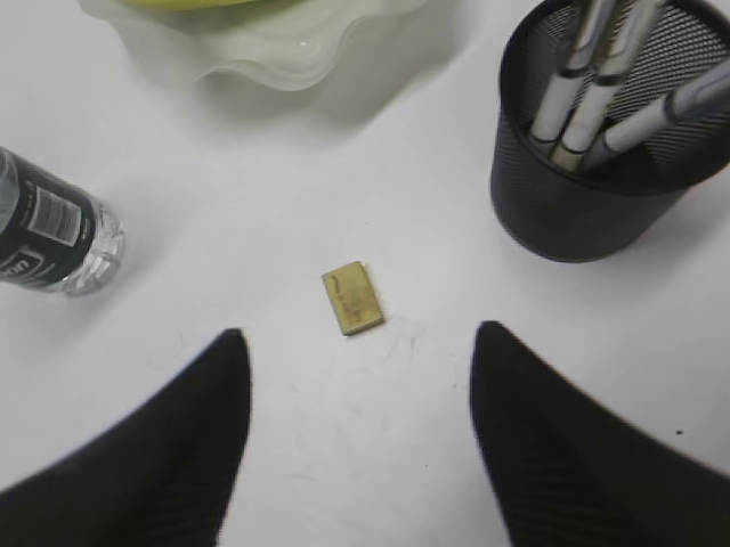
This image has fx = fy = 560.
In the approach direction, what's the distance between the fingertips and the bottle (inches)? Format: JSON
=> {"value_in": 5.7}
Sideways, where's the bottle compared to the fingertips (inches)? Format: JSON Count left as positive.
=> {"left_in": 5.4}
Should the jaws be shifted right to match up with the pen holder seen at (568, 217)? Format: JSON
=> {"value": true}
